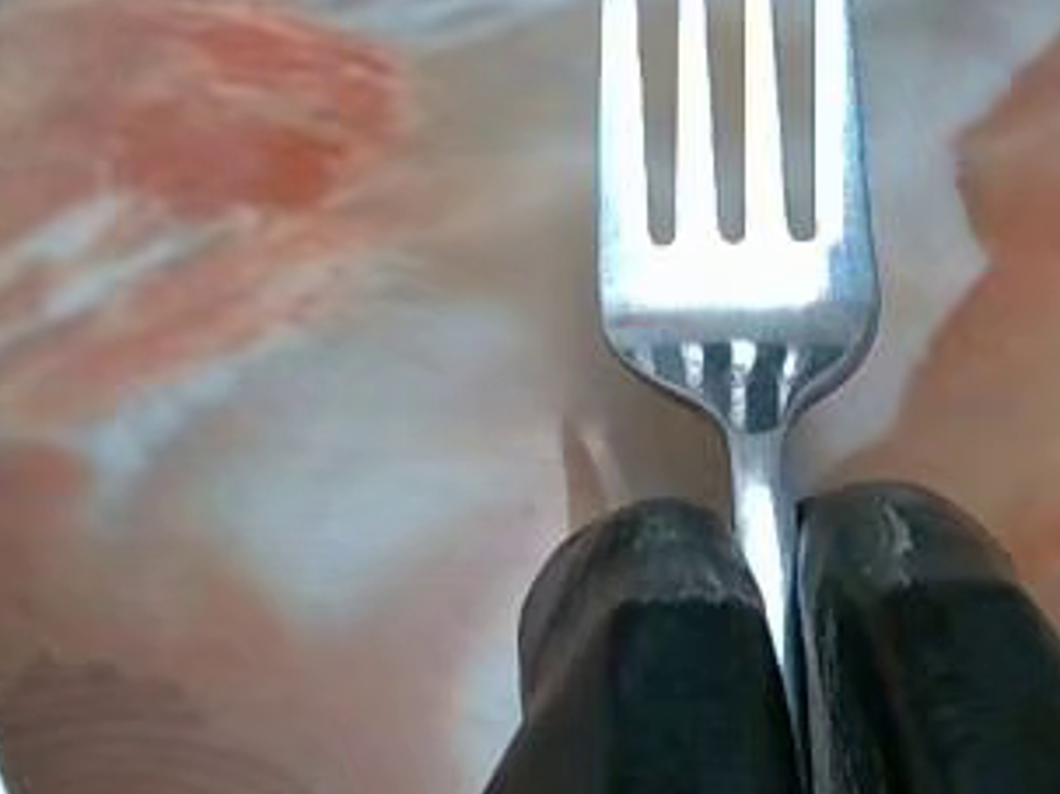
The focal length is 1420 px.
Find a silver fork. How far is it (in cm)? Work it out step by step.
Pixel: (753, 323)
Endpoints: (599, 271), (872, 271)
Apparent span = 872 − 599 = 273 px
Physical span ≈ 2.5 cm
Distance from the camera = focal length × physical span ÷ apparent span = 1420 × 2.5 ÷ 273 = 13.0 cm
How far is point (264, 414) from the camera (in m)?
0.14
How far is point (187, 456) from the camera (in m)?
0.13
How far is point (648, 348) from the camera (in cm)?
12.7
